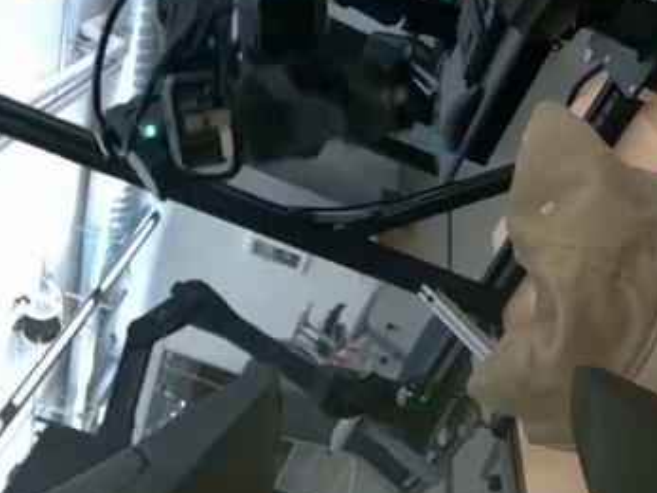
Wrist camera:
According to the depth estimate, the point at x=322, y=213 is 77.1 centimetres from the camera.
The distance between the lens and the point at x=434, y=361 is 89.3 centimetres.
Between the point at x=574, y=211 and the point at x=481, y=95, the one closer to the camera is the point at x=574, y=211.
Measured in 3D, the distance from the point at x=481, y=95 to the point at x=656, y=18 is 47.2 centimetres.
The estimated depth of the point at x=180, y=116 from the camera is 40.1 centimetres.
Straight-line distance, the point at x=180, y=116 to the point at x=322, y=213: 38.2 centimetres.
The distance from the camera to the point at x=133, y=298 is 460.2 centimetres.
